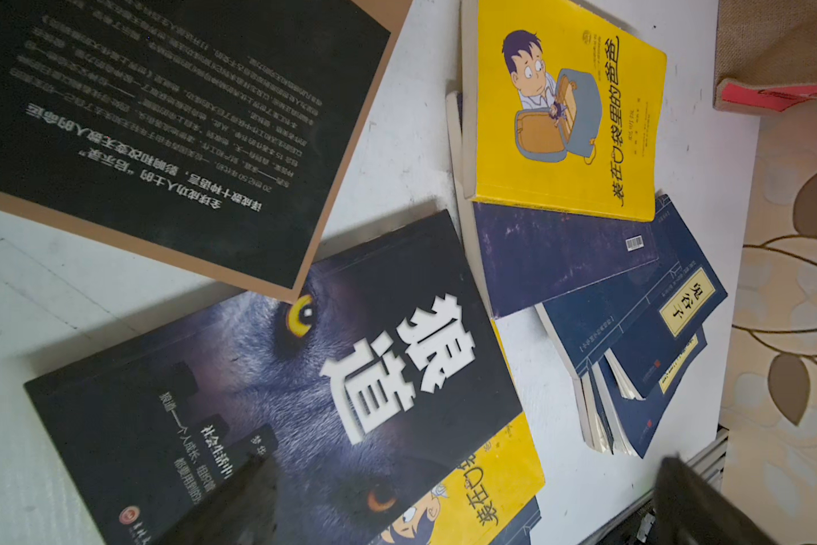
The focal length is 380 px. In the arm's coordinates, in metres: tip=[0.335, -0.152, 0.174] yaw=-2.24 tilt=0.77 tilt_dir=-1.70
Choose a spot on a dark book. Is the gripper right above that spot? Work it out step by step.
Dark book: pixel (150, 80)
Going straight down, the gripper lands at: (297, 338)
Offset right in the picture ≈ -0.052 m
Offset up in the picture ≈ 0.113 m
Picture right, in the arm's axes = (cos(yaw), sin(yaw)) = (cos(-2.24), sin(-2.24)) = (-0.620, -0.784)
Picture up, in the arm's axes = (-sin(yaw), cos(yaw)) = (0.784, -0.620)
Move = offset right × picture right + offset up × picture up = -0.052 × (-0.620, -0.784) + 0.113 × (0.784, -0.620) = (0.121, -0.029) m
Goal = tip + move = (0.335, -0.152) + (0.121, -0.029) = (0.456, -0.181) m
Distance to move = √(0.121² + (-0.029)²) = 0.124 m
Lined up (within 0.02 m)? 0.124 ≥ 0.02, so no
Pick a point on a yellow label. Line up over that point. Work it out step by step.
Yellow label: pixel (698, 289)
Going straight down, the gripper lands at: (297, 338)
Offset right in the picture ≈ 0.408 m
Offset up in the picture ≈ -0.014 m (measured parallel to the ground, though from here the point appears above the landing spot)
Picture right, in the arm's axes = (cos(yaw), sin(yaw)) = (cos(-2.24), sin(-2.24)) = (-0.620, -0.784)
Picture up, in the arm's axes = (-sin(yaw), cos(yaw)) = (0.784, -0.620)
Move = offset right × picture right + offset up × picture up = 0.408 × (-0.620, -0.784) + (-0.014) × (0.784, -0.620) = (-0.264, -0.311) m
Goal = tip + move = (0.335, -0.152) + (-0.264, -0.311) = (0.071, -0.463) m
Distance to move = √((-0.264)² + (-0.311)²) = 0.408 m
Already lined up (within 0.02 m)? 0.408 ≥ 0.02, so no
